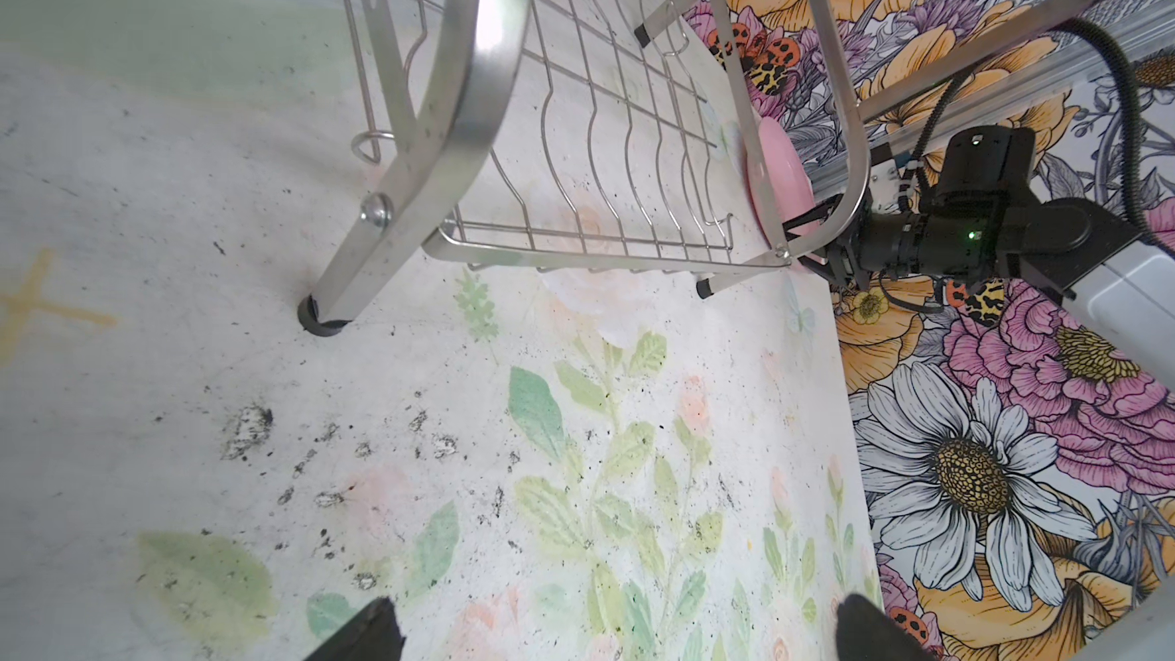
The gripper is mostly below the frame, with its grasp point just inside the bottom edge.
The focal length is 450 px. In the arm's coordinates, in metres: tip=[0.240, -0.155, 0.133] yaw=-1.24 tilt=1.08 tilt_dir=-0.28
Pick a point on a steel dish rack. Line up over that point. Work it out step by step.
Steel dish rack: at (563, 157)
Where the gripper would land: (383, 592)
Offset right in the image ≈ 0.073 m
Offset up in the image ≈ 0.244 m
Image right, in the arm's axes = (cos(yaw), sin(yaw)) = (cos(-1.24), sin(-1.24)) = (0.325, -0.946)
Image up, in the arm's axes = (-sin(yaw), cos(yaw)) = (0.946, 0.325)
Move = offset right × image right + offset up × image up = 0.073 × (0.325, -0.946) + 0.244 × (0.946, 0.325) = (0.255, 0.010) m
Goal = tip + move = (0.240, -0.155) + (0.255, 0.010) = (0.495, -0.145) m
Distance to move = √(0.255² + 0.010²) = 0.255 m
Lined up to begin with (within 0.02 m)? 0.255 ≥ 0.02, so no
